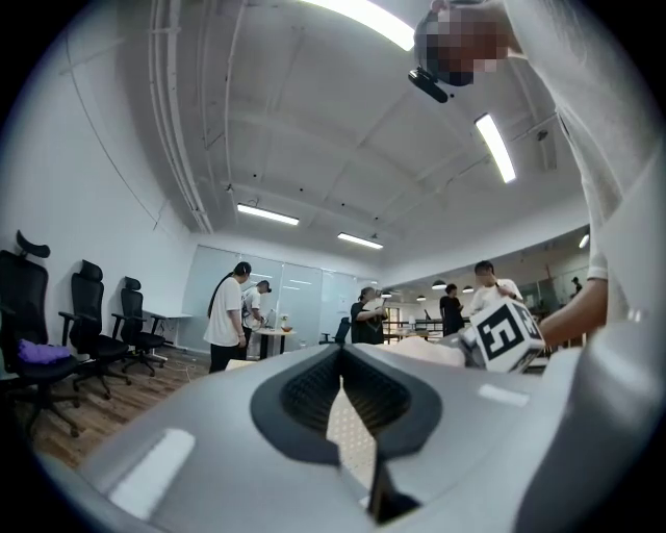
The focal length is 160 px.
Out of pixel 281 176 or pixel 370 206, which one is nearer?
pixel 281 176

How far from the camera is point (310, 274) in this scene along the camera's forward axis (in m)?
4.059

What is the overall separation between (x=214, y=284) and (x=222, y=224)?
1.510 m

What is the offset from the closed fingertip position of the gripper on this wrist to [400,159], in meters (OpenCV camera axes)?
(1.174, -1.999, 2.337)

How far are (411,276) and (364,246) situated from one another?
1808mm

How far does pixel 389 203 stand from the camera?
138.63 inches

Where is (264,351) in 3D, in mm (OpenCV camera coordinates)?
(-1368, 1661, 2663)

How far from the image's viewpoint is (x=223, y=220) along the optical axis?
337.9cm

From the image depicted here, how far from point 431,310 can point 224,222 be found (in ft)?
23.921

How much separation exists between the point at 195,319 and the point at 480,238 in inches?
254.70

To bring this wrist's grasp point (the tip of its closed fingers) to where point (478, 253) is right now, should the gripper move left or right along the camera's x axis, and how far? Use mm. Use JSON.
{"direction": "right", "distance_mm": 3196}

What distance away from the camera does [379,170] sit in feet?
8.532

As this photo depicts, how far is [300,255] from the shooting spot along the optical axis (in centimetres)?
408.7

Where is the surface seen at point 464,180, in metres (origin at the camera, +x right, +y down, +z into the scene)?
(2.759, -1.822, 2.555)

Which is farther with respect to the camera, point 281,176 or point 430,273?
point 430,273

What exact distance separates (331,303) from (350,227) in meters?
2.203

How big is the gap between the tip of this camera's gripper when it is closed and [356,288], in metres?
4.544

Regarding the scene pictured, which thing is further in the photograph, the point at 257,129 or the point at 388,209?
the point at 388,209

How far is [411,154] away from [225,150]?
11.052ft

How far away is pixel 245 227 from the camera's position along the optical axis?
3611mm

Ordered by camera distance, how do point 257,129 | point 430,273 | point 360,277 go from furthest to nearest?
point 360,277
point 430,273
point 257,129

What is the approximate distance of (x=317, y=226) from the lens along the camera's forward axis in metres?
4.526

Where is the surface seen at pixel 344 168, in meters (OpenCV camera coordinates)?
(0.177, -1.865, 2.717)

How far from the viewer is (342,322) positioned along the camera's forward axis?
12.567 ft

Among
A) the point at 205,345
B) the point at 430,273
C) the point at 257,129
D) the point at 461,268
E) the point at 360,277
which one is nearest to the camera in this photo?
the point at 257,129

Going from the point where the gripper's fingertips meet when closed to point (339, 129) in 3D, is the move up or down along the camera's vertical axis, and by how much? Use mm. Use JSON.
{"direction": "up", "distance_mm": 2189}

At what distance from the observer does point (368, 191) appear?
10.676 ft
